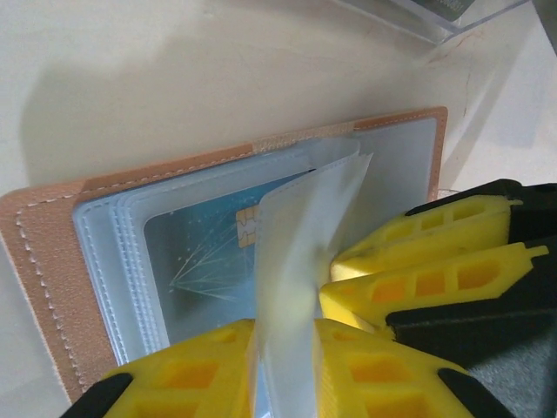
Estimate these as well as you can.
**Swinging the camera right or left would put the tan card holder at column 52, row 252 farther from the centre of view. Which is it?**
right

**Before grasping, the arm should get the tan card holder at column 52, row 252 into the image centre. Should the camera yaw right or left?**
left

